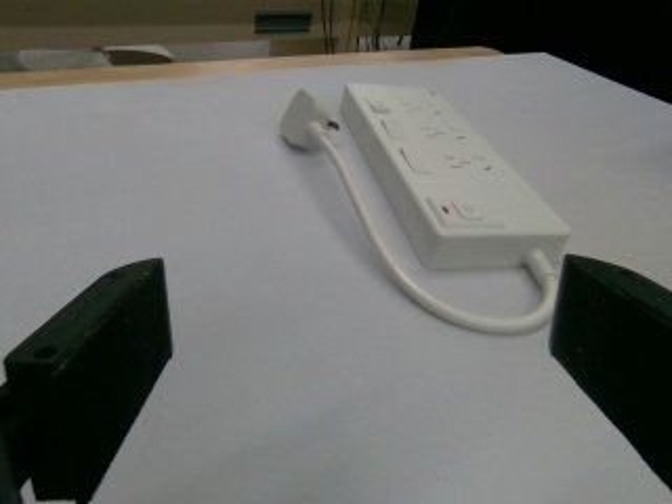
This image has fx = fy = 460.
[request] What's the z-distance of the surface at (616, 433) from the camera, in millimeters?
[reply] 194 mm
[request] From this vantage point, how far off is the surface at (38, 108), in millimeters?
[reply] 333 mm
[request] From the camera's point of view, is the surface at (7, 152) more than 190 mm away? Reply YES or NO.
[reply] YES
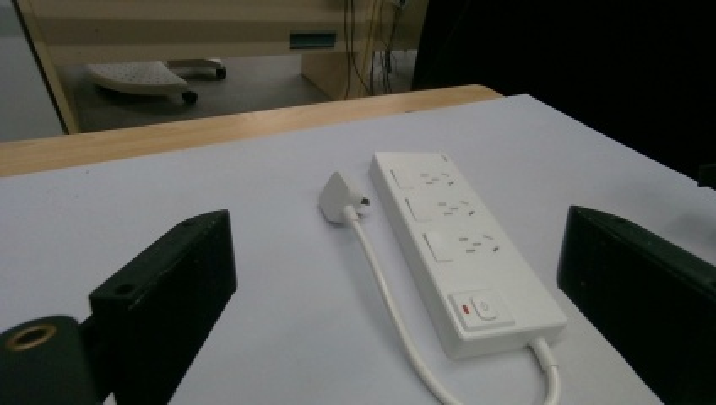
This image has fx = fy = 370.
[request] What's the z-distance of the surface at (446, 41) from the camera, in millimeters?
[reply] 1421 mm
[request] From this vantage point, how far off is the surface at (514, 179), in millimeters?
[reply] 434 mm
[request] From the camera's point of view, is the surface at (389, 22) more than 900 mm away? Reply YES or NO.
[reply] YES
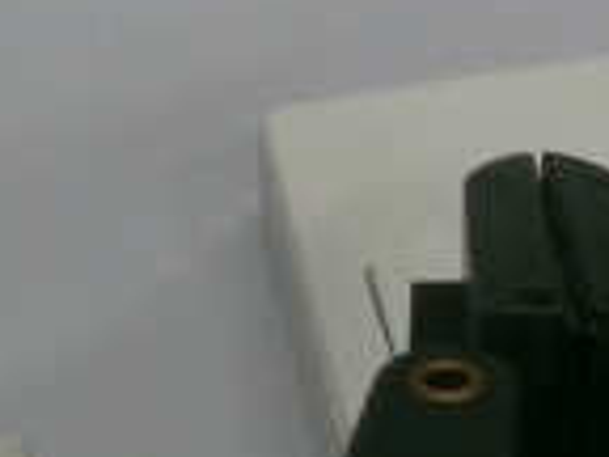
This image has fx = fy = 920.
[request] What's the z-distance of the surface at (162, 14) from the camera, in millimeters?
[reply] 199 mm
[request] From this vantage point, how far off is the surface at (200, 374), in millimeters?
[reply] 149 mm
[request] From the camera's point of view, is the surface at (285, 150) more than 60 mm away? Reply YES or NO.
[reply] YES
